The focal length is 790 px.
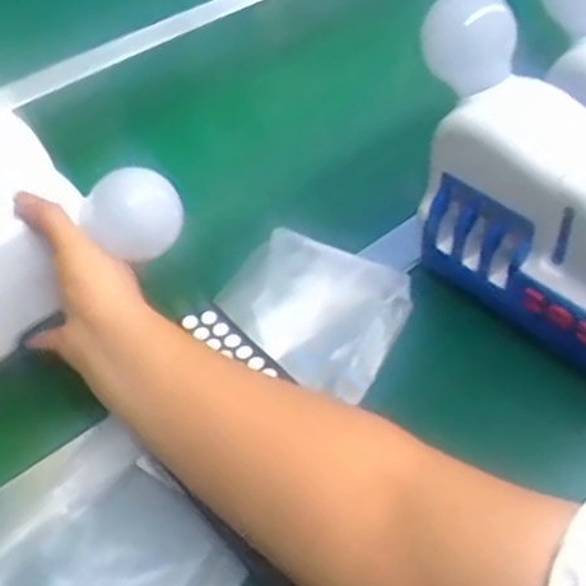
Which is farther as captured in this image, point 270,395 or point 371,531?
point 270,395

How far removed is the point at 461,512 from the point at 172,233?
27.6 cm

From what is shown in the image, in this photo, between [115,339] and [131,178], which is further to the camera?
[131,178]

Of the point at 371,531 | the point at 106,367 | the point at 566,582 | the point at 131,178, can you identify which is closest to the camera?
the point at 566,582

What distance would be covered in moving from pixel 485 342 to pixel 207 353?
21.8 cm

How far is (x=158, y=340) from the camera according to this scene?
0.44 meters

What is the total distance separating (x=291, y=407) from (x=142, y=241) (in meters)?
0.18

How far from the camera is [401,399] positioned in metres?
0.61

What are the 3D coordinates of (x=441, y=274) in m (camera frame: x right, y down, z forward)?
(0.109, -0.013, 0.574)

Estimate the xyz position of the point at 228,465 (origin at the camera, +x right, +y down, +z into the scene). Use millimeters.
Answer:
(-32, 85, 390)

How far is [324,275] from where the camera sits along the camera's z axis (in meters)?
0.57

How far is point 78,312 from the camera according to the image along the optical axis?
0.46 metres

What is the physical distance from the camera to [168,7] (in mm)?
1346

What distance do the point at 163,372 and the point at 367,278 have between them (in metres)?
0.20

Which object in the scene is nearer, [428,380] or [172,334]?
[172,334]

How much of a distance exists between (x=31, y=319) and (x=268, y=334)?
15.7 cm

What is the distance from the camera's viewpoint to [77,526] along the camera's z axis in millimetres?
466

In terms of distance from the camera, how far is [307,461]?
1.220ft

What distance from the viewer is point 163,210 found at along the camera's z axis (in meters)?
0.52

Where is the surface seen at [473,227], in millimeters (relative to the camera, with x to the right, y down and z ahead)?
(124, -45, 540)

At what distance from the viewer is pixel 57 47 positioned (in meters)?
1.36

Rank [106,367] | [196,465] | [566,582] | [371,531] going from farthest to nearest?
[106,367] → [196,465] → [371,531] → [566,582]

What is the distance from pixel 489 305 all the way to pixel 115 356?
0.26 metres
